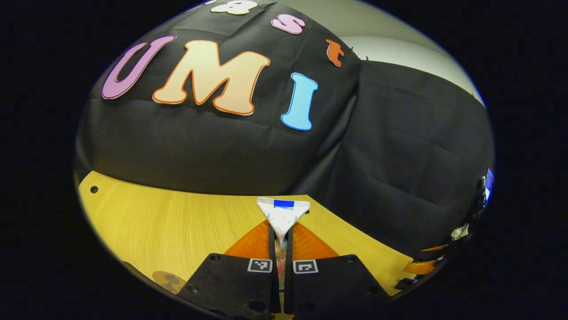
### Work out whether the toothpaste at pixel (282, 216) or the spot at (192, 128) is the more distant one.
spot at (192, 128)

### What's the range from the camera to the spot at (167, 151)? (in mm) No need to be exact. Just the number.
334

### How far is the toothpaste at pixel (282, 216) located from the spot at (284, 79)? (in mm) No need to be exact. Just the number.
533

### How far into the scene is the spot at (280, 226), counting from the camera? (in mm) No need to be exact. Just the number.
111

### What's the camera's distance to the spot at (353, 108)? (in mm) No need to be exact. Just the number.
701

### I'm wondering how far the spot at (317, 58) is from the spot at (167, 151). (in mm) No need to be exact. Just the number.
769

